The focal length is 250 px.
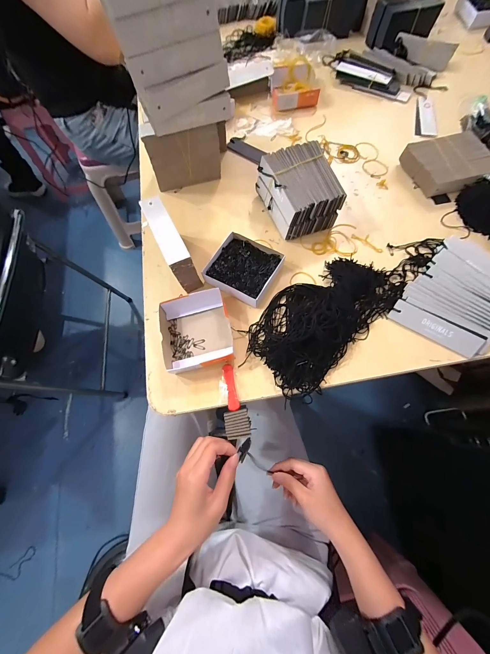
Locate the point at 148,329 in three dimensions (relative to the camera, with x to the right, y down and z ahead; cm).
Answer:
(-15.4, 0.4, 40.2)

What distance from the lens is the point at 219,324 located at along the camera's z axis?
0.394 metres

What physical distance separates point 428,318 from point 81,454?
1.259 meters

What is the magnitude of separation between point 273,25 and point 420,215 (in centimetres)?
70.1

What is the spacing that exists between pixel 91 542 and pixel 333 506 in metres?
1.049

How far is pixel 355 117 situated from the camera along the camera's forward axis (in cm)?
56.8

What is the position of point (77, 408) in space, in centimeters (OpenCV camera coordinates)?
(-71.8, 35.0, 107.2)

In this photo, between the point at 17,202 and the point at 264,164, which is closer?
the point at 264,164

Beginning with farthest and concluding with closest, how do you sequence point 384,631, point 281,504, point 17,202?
1. point 17,202
2. point 281,504
3. point 384,631

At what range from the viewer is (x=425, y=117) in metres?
0.552

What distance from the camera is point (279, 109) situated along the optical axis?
0.572 metres

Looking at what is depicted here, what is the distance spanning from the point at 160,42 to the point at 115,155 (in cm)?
68.8

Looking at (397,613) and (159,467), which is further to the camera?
(159,467)

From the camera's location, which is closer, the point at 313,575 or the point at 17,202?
the point at 313,575

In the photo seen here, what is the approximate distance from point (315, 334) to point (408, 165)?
0.418m

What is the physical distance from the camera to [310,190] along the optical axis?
399mm

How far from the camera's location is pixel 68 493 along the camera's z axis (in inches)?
38.69

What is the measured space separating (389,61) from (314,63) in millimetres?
177

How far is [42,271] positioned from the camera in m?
0.814

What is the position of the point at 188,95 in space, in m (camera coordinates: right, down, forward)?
(-0.085, -0.346, 0.374)

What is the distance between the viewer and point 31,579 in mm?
899

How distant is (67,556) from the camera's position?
3.001 feet

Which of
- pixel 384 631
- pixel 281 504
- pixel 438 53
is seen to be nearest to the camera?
pixel 384 631
